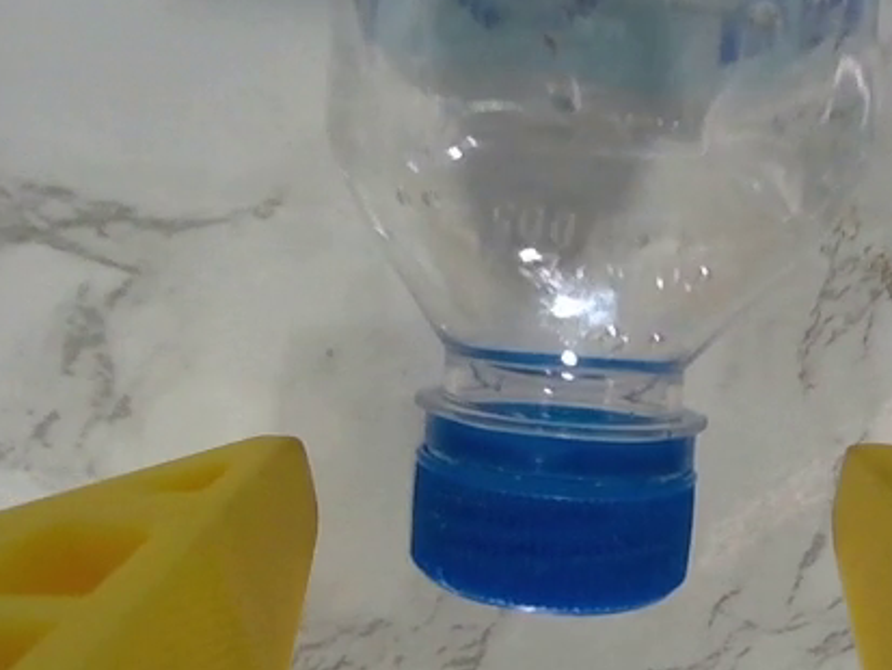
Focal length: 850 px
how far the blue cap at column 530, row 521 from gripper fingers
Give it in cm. approximately 1.0 cm
